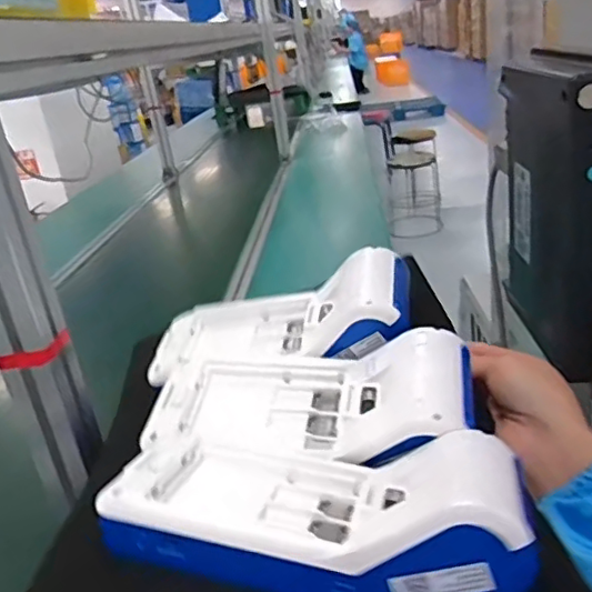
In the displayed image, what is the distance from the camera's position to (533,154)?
388 mm

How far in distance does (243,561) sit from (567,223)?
26.0cm

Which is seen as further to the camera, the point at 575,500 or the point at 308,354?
the point at 308,354

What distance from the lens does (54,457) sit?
50.1 cm

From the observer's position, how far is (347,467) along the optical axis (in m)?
0.334

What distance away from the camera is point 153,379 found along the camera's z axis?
455 mm

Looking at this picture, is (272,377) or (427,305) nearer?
(272,377)

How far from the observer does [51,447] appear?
497 millimetres

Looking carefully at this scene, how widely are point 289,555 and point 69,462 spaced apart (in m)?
0.297

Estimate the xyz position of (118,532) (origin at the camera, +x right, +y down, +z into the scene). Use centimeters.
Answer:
(-7.9, 10.6, 28.4)

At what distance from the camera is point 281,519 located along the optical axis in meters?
0.307

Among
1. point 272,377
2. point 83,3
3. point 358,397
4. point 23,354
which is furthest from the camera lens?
point 83,3

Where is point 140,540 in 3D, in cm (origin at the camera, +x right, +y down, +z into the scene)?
(-6.9, 10.8, 28.2)

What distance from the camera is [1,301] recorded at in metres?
0.453

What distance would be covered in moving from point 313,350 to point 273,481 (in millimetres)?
104

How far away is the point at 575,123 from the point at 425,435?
18.6 centimetres

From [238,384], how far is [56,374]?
156 mm

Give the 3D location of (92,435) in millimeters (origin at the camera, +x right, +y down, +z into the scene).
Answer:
(-162, 113, 514)

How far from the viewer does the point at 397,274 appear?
0.432m

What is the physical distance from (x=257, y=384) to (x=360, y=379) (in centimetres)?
7.1

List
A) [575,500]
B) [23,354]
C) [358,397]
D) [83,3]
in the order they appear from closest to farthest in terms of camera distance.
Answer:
[575,500], [358,397], [23,354], [83,3]

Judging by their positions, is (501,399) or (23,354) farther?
(23,354)

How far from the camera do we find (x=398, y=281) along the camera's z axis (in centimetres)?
42.6
